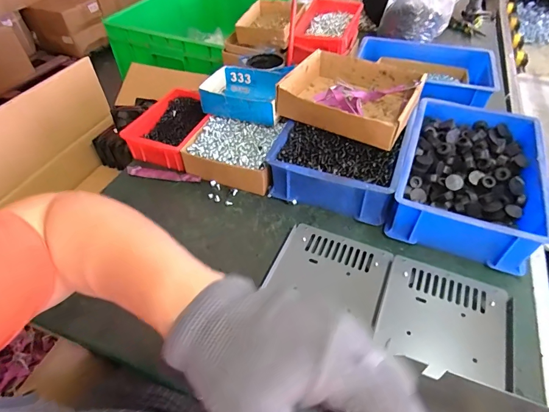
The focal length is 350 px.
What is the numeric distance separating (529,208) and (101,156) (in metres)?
0.958

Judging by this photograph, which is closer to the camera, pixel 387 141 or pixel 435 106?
pixel 387 141

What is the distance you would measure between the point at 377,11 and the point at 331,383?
3.778ft

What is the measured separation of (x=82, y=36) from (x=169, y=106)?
6.997 feet

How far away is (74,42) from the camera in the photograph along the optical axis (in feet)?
7.737

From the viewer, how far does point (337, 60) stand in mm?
684

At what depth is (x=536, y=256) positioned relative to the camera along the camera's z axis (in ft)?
1.679

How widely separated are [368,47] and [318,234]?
57.1 cm

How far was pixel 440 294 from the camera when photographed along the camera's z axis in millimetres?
463

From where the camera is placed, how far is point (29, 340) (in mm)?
680

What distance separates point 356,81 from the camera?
0.682 metres

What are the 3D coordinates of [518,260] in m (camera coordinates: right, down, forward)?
(0.334, 0.074, 0.478)

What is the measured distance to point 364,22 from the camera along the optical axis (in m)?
1.088

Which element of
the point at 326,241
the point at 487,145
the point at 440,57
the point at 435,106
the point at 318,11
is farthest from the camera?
the point at 318,11

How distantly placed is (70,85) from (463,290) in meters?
0.947

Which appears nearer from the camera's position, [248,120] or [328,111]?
[328,111]

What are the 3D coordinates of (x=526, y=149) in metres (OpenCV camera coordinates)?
(0.433, -0.098, 0.601)

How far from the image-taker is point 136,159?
0.677m

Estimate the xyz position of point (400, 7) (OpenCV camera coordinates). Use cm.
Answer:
(33.2, -52.5, 92.5)

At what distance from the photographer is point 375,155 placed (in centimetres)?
57.6

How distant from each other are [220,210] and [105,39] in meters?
2.435

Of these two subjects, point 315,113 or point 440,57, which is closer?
point 315,113

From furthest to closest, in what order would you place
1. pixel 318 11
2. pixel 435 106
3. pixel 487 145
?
pixel 318 11, pixel 435 106, pixel 487 145
